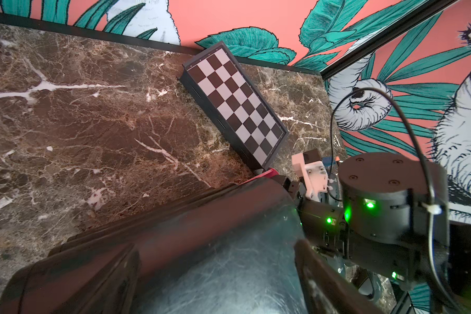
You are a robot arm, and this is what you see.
Give the sideways, vertical and forward/back distances from the fingertips to the chessboard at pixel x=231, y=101. Give it in centimetres. Answer in JSON. Count right and up and forward as positive.
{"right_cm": 3.2, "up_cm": 1.4, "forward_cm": 29.2}
